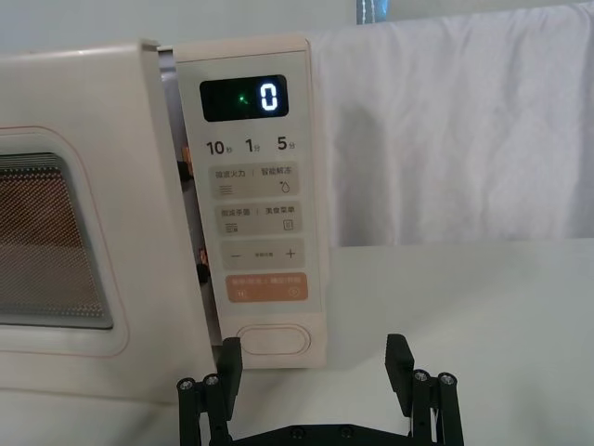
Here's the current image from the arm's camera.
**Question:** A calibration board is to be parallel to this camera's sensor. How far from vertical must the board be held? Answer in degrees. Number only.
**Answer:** 21

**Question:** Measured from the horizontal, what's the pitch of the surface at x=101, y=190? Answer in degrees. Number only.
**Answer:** 89

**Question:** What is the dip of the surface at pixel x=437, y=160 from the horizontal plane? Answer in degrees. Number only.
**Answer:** 90

